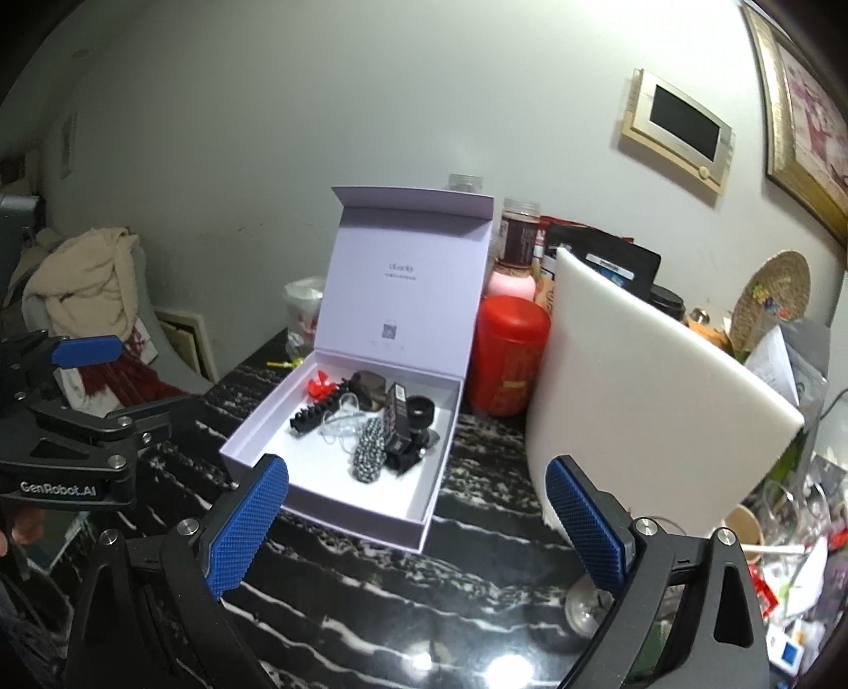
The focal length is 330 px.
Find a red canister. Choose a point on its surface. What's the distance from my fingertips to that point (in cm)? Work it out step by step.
Where the fingertips would meet: pixel (420, 452), depth ≈ 12.9 cm
Red canister: pixel (510, 333), depth ≈ 38.6 cm
Forward = object depth - fingertip depth = 38.6 - 12.9 = 25.7 cm
Right of the fingertips ≈ 11.2 cm
Down from the fingertips ≈ -7.1 cm
Total distance = √(forward² + right² + down²) = √(25.7² + 11.2² + (-7.1)²) = 28.9 cm
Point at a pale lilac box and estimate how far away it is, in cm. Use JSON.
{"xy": [407, 264], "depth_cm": 43.9}
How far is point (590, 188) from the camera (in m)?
0.453
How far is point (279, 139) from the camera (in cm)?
54.4
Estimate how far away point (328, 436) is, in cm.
40.2
